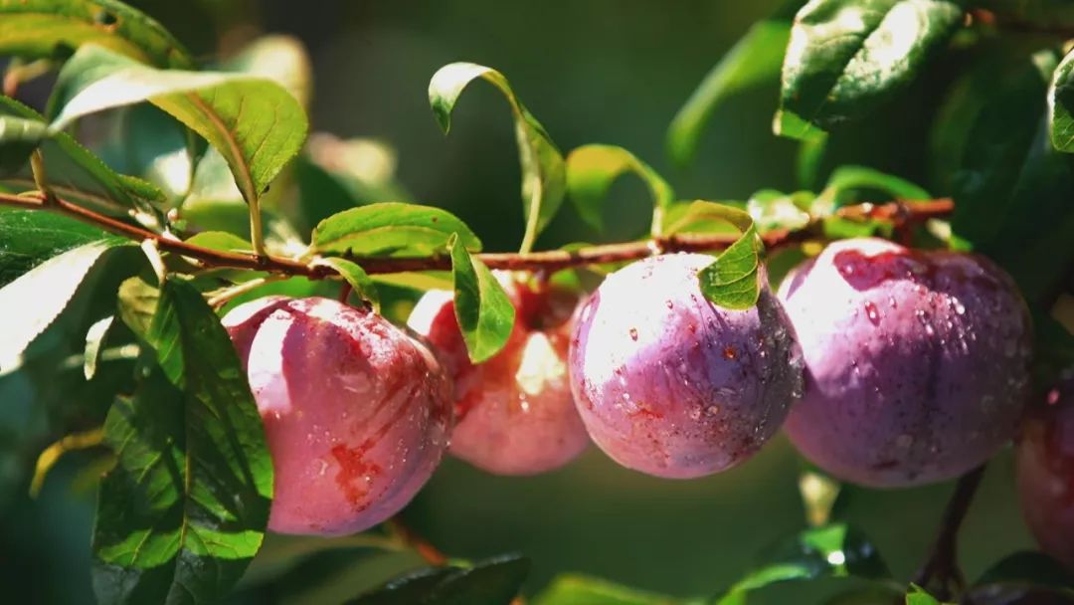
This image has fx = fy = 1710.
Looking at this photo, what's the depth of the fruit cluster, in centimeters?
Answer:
30.6 cm
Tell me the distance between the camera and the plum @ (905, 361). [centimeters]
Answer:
32.5 cm
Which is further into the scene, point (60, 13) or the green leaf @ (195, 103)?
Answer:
Point (60, 13)
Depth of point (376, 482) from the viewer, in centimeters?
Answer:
31.3 cm
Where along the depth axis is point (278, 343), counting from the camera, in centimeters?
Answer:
30.9 cm
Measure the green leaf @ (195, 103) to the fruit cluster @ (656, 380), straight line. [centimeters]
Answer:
9.5 cm
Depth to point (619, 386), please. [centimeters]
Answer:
30.8 cm
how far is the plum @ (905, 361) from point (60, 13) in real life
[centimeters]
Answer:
18.4 cm
